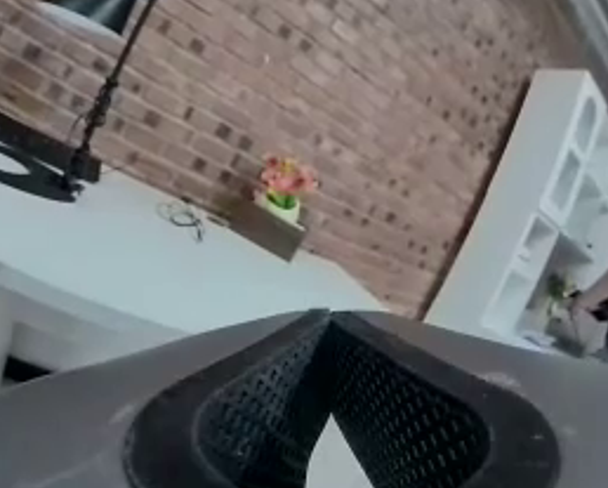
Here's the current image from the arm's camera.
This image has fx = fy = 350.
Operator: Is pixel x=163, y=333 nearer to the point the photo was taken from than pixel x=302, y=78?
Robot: yes
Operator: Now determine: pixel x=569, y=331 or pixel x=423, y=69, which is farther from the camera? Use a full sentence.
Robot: Between pixel x=569, y=331 and pixel x=423, y=69, the more distant from the lens is pixel x=569, y=331.
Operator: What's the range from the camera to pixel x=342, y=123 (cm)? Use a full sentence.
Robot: Pixel x=342, y=123 lies at roughly 109.1 centimeters from the camera.
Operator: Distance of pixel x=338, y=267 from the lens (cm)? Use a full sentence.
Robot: Pixel x=338, y=267 is at a depth of 122.1 centimeters.
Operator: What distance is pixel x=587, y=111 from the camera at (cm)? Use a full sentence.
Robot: The z-distance from the camera to pixel x=587, y=111 is 122.4 centimeters.
